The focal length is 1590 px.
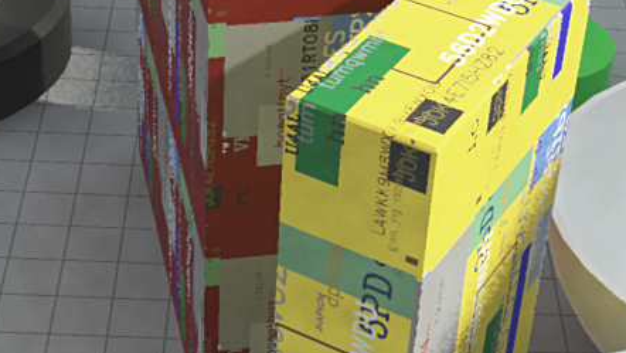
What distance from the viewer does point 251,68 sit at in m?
0.438

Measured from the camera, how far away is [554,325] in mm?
571

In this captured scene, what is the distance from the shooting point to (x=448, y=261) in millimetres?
378

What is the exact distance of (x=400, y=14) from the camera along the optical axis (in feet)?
1.273

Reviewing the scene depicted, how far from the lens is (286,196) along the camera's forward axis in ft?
1.224

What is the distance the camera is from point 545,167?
43.0 cm

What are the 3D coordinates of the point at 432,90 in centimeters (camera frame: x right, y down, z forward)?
(2.7, -2.0, 36.2)

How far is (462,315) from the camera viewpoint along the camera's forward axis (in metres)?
0.405

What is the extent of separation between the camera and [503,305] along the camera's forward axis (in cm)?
44.0

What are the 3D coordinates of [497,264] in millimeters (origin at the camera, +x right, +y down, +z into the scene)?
(49, 23, 419)

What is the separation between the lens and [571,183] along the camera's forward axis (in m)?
0.559
